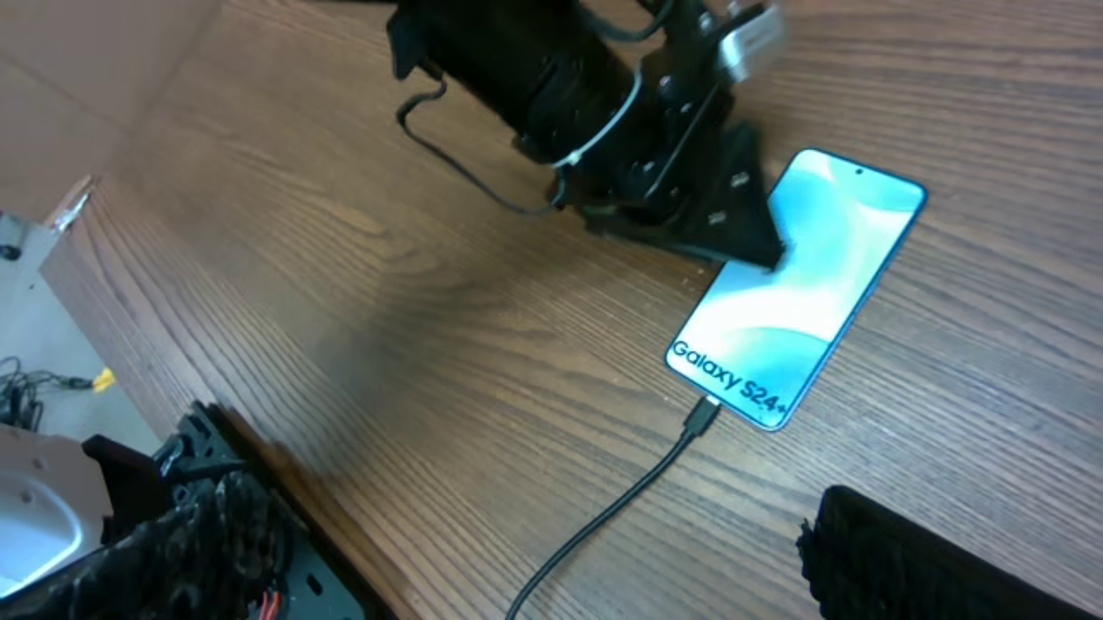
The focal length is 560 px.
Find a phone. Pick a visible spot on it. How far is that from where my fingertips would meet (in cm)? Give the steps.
Where the fingertips would meet: at (545, 513), depth ~ 9.5 cm
Phone: at (755, 341), depth ~ 31.0 cm
Ahead = object depth - fingertip depth = 31.0 - 9.5 = 21.5 cm
Right of the fingertips ~ 11.6 cm
Down from the fingertips ~ -1.6 cm
Distance = sqrt(ahead**2 + right**2 + down**2) = sqrt(21.5**2 + 11.6**2 + (-1.6)**2) = 24.5 cm
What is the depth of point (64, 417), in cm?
216.1
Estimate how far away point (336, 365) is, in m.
0.436
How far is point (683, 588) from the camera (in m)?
0.293
